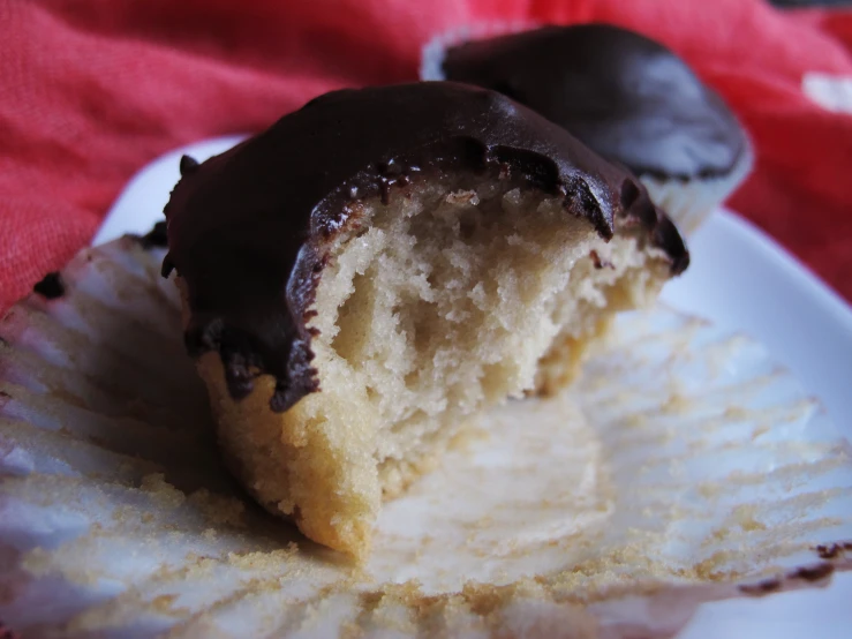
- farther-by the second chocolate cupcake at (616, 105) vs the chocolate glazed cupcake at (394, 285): 2.1 inches
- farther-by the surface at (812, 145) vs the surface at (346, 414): 4.9 inches
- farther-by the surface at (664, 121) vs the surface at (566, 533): 1.6 inches
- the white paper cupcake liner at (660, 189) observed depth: 8.4 inches
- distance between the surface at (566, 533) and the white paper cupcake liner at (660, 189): 2.8 inches
